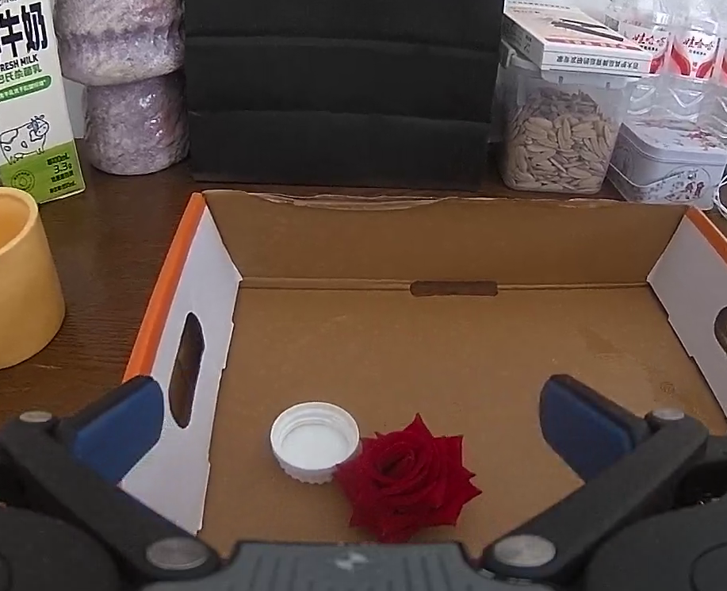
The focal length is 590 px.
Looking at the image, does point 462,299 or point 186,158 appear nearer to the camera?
point 462,299

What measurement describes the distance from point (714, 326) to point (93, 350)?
1.242 ft

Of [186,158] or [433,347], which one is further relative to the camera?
[186,158]

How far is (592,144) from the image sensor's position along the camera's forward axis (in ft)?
1.556

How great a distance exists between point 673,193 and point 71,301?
0.502 m

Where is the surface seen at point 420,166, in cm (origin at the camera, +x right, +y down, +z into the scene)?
(4.8, -10.8, 49.1)

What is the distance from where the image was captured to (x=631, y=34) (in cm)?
47.8

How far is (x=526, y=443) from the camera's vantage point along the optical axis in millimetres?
294

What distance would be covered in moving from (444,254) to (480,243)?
0.077ft

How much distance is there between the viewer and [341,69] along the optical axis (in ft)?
1.456

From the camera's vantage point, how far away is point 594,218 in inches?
14.14

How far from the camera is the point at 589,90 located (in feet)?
1.440

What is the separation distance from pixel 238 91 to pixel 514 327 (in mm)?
285

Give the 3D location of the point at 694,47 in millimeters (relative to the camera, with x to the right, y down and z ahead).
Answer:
(329, -235, 480)

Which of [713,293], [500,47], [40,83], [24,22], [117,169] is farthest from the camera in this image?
[117,169]

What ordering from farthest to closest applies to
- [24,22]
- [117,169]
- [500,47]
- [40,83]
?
[117,169], [500,47], [40,83], [24,22]

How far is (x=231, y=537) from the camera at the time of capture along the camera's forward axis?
0.246 m

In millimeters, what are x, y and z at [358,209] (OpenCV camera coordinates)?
(-3, -51, 349)

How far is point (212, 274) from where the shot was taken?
332 mm

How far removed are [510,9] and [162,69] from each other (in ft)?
0.999

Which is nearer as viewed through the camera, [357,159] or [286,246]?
[286,246]

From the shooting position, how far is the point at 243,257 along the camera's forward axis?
0.368 meters

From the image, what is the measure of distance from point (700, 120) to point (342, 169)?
1.255ft
